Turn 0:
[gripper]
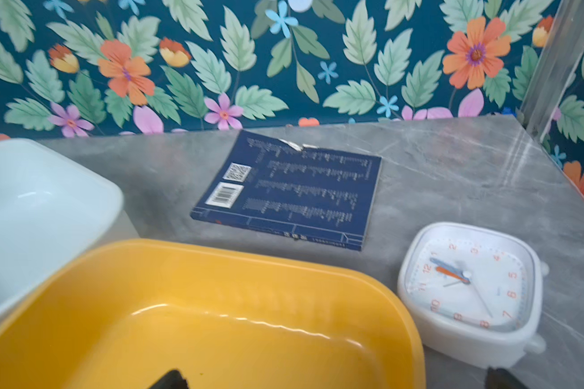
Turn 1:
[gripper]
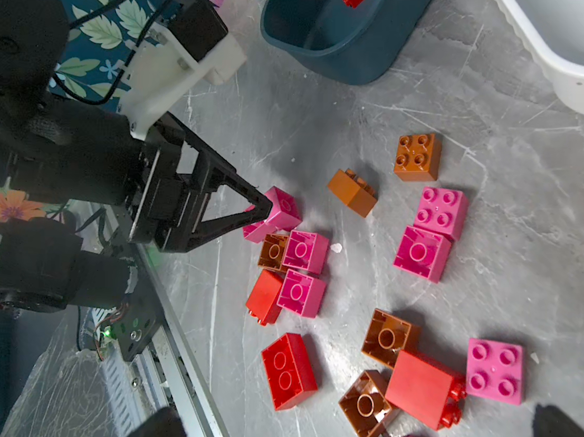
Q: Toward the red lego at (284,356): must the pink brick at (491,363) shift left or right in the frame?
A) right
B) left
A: B)
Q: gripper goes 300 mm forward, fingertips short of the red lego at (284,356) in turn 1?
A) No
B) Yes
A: A)
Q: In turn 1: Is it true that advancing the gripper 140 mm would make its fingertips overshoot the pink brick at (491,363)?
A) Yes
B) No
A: A)
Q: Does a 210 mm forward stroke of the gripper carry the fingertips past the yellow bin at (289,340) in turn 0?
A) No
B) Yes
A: B)
